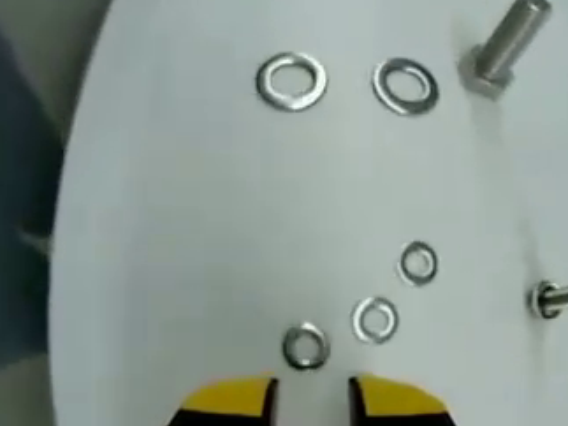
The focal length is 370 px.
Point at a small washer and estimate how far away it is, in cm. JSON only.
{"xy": [278, 99], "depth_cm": 17.4}
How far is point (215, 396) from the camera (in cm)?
8.6
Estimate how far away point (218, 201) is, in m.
0.159
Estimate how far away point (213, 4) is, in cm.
19.5
